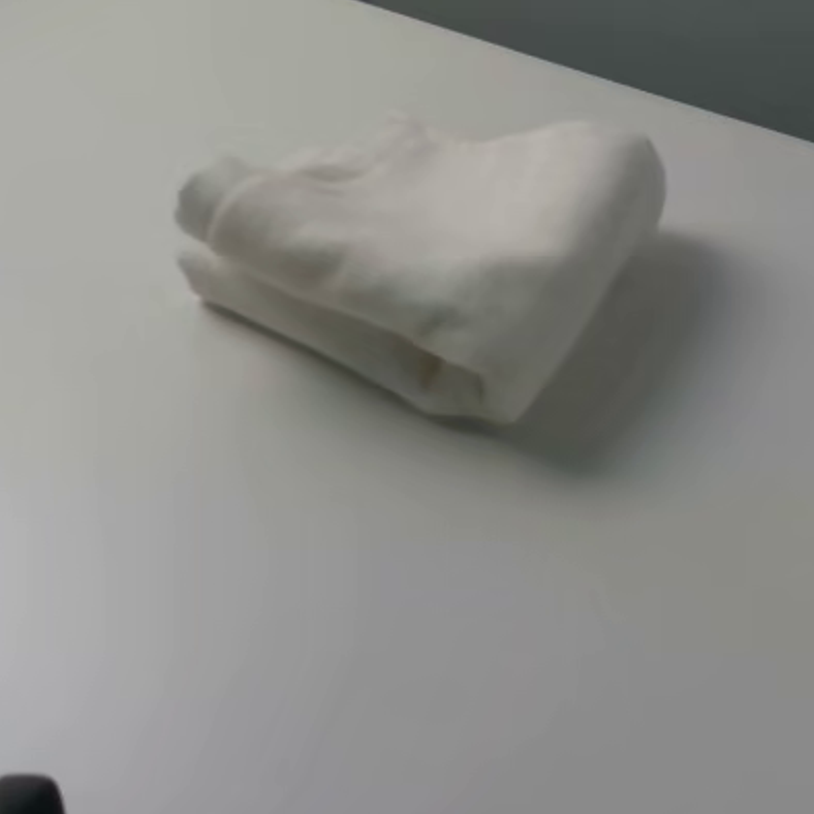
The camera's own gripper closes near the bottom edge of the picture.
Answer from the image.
[request] Left or right of the claw is the towel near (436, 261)?
[reply] Left.
[request] After a 20 cm push forward along its pointing axis, is the end effector still shy of the towel? Return a boolean.
[reply] True
